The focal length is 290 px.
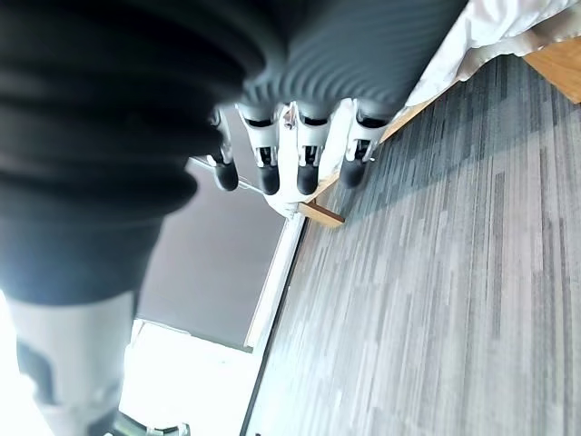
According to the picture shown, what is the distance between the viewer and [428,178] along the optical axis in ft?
3.627

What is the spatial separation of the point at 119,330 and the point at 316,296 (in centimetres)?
154.3

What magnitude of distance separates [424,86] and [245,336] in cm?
190.3

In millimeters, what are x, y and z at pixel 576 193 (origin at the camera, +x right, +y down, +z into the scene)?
(668, -85, 633)

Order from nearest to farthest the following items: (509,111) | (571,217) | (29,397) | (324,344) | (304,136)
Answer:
(29,397)
(304,136)
(571,217)
(509,111)
(324,344)

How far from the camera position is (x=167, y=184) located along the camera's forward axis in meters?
0.061

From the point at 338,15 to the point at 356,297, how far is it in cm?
124.5

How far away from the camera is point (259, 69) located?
2.65 inches

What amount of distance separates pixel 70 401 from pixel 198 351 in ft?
7.280

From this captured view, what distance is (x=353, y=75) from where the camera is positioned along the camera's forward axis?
3.29 inches

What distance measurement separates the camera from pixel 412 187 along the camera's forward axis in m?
1.176

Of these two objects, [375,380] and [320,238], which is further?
[320,238]

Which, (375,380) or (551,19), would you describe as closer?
(551,19)

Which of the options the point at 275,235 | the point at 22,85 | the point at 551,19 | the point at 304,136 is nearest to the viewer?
the point at 22,85

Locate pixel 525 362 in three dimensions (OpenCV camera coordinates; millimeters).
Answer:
(517, 273, 594)

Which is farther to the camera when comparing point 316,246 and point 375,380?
point 316,246

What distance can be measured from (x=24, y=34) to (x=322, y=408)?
1.329m

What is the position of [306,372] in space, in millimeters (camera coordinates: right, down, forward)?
(139, 664, 1353)

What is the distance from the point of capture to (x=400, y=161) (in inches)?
52.71

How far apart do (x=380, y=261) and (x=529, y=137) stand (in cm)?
60.3

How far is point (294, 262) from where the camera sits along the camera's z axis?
6.841ft

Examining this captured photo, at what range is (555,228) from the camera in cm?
64.7

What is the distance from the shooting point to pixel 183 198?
0.215 feet
